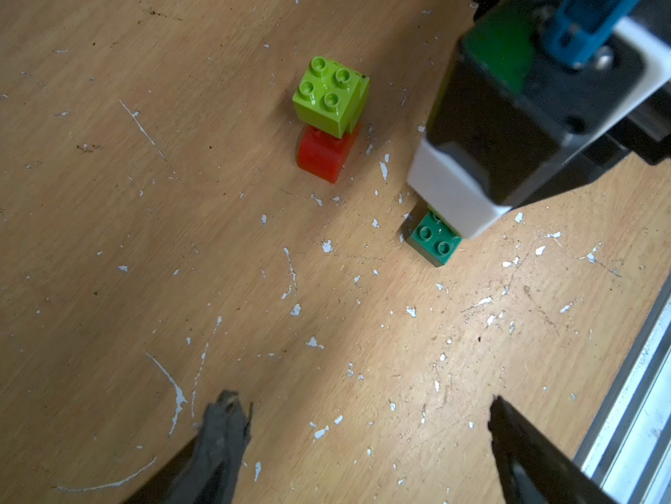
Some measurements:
[request] Would moving the gripper ahead by 7.3 cm leave its fingertips short of the lime green brick @ (331, 93)? Answer in JSON.
[reply] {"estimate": true}
[request] Should the gripper translate right or left in the image frame to increase separation from the lime green brick @ (331, 93)? Answer in JSON.
[reply] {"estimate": "right"}
[request] Can you tell me whether moving the gripper 10 cm forward would bring its fingertips beyond the red plastic brick @ (323, 153)? Answer in JSON.
[reply] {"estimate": false}
[request] right or left: which way should the red plastic brick @ (323, 153) be moved, in this photo, to come into line with the gripper? Answer in JSON.
[reply] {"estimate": "right"}
